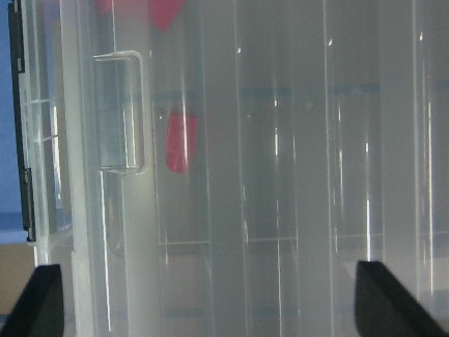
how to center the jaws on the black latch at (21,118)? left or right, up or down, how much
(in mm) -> About 113 mm left and 26 mm up.
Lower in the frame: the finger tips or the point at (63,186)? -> In the frame, the finger tips appear lower than the point at (63,186).
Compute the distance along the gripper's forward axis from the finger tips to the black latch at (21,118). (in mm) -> 167 mm.
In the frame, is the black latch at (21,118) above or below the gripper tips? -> In the frame, the black latch at (21,118) is above the gripper tips.
